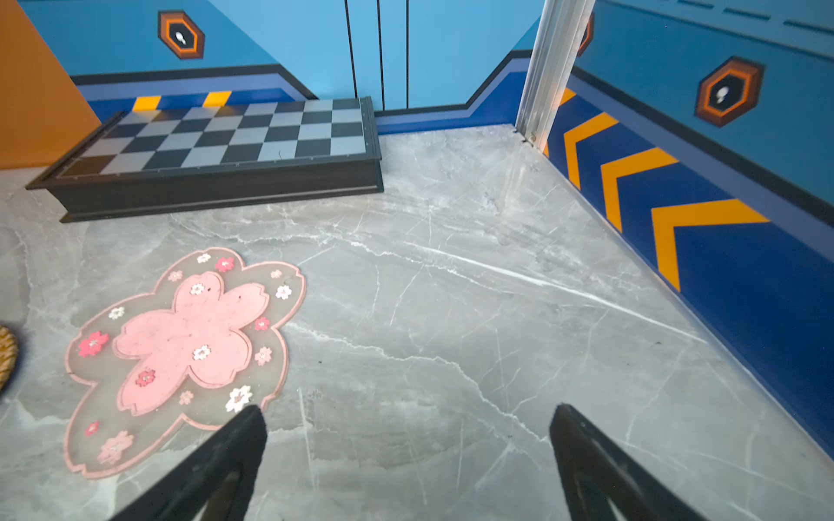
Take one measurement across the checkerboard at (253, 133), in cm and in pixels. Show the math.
Real size ≈ 29.0 cm
Edge pixels: (87, 146), (362, 125)
Size in pixels = √((362 − 87)² + (146 − 125)²) = 276 px
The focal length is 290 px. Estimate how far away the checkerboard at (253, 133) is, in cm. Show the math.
Depth = focal length × real size / size in pixels = 290 × 29.0 / 276 = 30.5 cm
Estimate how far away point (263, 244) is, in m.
0.266
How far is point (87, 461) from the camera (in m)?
0.157
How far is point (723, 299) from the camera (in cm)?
25.3
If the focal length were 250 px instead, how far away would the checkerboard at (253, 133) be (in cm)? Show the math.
Depth = focal length × real size / size in pixels = 250 × 29.0 / 276 = 26.3 cm
